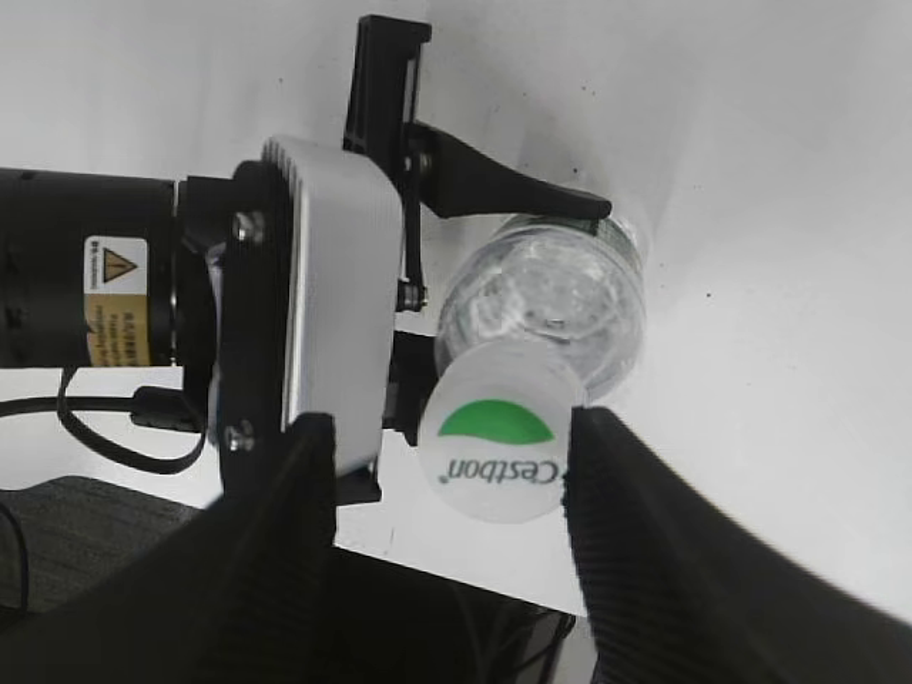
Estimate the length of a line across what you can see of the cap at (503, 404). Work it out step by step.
Real size ≈ 3.6 cm
Edges: (478, 519), (518, 339)
Size in the image = sqrt((518 - 478)^2 + (519 - 339)^2) = 184 px
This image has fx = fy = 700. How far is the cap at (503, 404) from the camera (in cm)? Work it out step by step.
Distance = focal length * real size / size in the image = 700 * 3.6 / 184 = 13.7 cm
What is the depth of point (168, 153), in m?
0.323
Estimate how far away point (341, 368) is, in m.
0.142
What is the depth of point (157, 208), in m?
0.192
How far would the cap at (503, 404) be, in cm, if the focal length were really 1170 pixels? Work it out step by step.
Distance = focal length * real size / size in the image = 1170 * 3.6 / 184 = 22.9 cm
